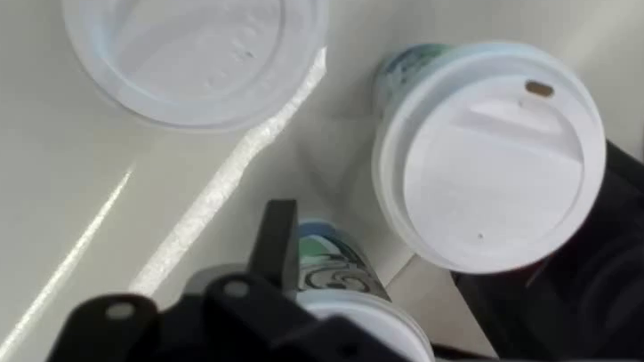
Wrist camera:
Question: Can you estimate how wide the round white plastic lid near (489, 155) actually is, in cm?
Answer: 8.3 centimeters.

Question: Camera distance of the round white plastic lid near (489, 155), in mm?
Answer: 235 millimeters.

